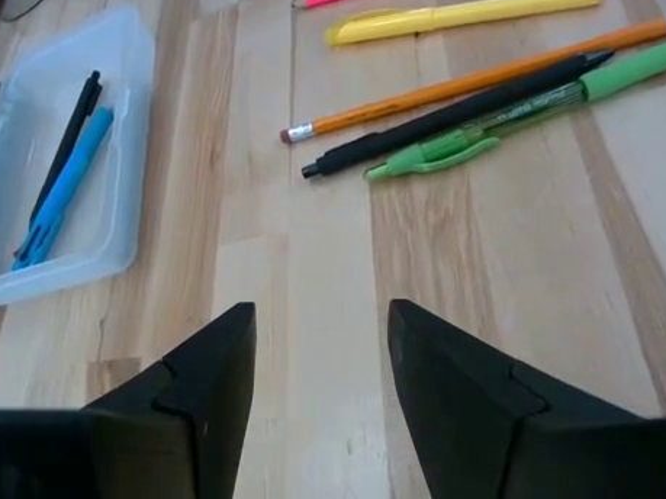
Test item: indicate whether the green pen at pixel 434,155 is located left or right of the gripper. Right
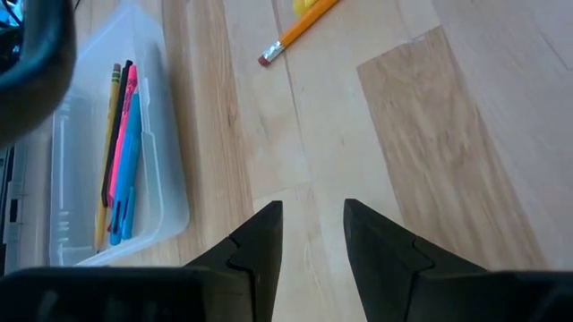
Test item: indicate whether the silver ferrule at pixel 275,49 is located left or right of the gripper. Left
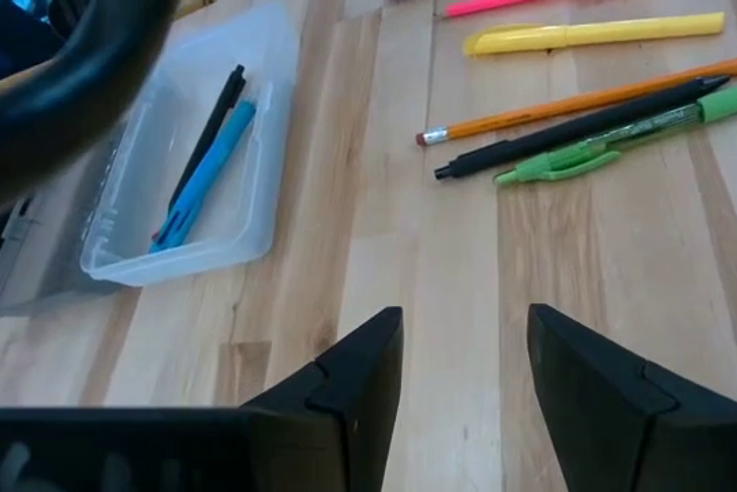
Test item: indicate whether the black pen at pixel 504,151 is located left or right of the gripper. Right
